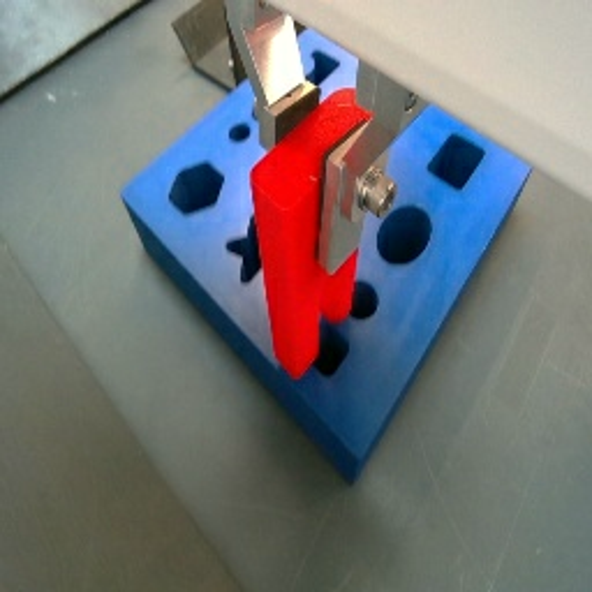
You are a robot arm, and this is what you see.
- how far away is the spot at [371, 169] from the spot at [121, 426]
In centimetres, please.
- 20.8 cm.
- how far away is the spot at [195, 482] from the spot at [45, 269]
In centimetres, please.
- 20.4 cm.
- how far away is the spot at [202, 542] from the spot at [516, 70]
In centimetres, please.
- 21.6 cm.
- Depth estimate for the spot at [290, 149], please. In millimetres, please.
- 128 mm.
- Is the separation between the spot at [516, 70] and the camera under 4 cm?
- No.
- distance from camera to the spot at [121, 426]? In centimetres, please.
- 23.8 cm.
